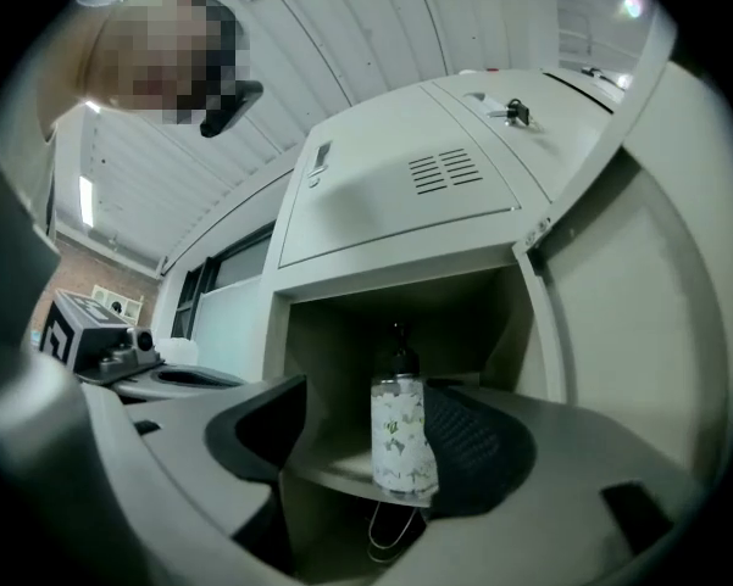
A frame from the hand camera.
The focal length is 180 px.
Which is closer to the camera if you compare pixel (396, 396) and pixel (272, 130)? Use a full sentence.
The nearer to the camera, of pixel (396, 396) and pixel (272, 130), is pixel (396, 396).
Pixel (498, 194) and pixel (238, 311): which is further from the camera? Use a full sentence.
Looking at pixel (498, 194) and pixel (238, 311), the one further back is pixel (238, 311).
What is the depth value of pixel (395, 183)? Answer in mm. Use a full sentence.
From where the picture was taken, pixel (395, 183) is about 180 mm away.
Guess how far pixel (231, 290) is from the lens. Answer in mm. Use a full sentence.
Relative to the camera, pixel (231, 290) sits at a depth of 1669 mm.
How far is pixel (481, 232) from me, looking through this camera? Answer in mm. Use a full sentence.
The estimated depth of pixel (481, 232) from the camera is 128 mm.
